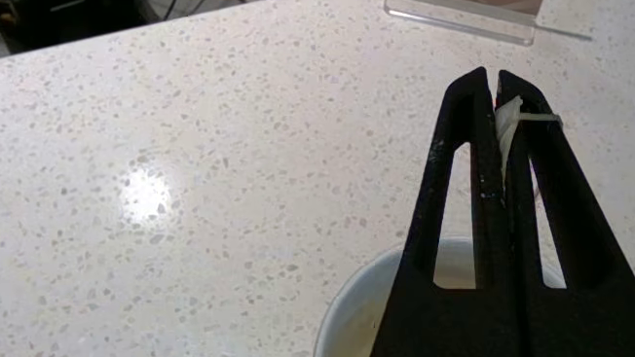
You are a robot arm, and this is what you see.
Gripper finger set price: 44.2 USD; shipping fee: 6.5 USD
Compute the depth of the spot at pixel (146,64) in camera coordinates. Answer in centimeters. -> Approx. 37.3cm.
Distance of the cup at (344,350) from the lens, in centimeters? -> Approx. 19.6cm.
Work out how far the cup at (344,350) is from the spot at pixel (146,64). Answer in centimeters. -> Approx. 23.5cm.
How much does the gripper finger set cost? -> 44.2 USD
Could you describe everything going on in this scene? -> A black gripper with two slotted fingers reaches in from the lower right over a pale speckled countertop, with a thin whitish piece of material caught between its tips. Beneath it is a round white container, partly hidden by the fingers. A clear plastic item sits near the top edge, and a bright light reflects off the counter on the left.
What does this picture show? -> It shows a black two-fingered gripper above a white round container on a light speckled countertop.
